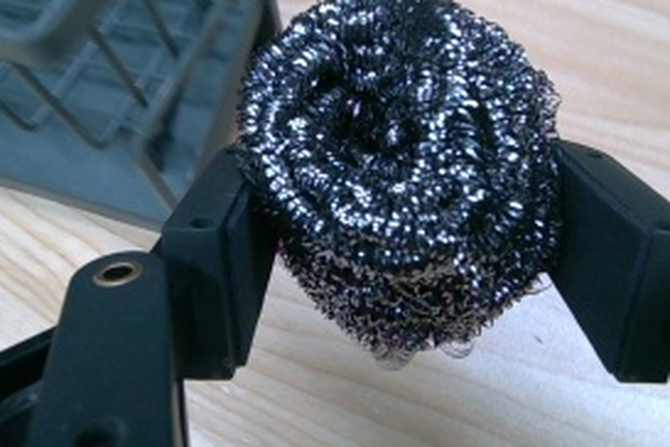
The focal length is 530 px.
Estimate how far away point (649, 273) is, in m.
0.073
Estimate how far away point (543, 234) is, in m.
0.087
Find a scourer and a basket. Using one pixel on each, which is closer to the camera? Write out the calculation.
Scourer: pixel (398, 109), depth ≈ 8.6 cm
Basket: pixel (60, 18), depth ≈ 10.9 cm
Compare the depths: 8.6 < 10.9
Closer: scourer
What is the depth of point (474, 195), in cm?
7.8
